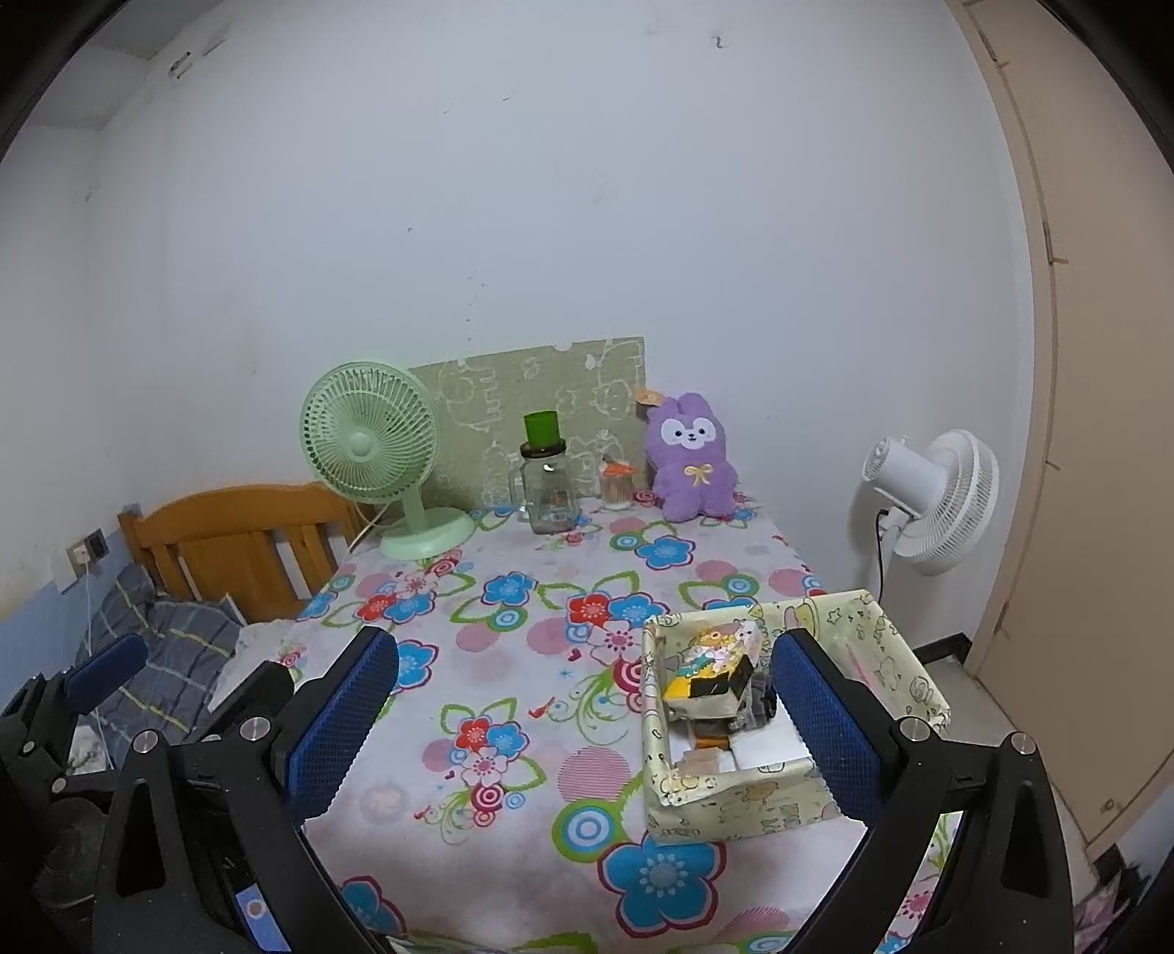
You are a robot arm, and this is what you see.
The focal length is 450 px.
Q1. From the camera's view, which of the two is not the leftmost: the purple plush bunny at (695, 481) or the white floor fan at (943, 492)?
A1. The white floor fan.

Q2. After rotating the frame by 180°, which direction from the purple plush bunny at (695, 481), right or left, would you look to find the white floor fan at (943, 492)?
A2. Left.

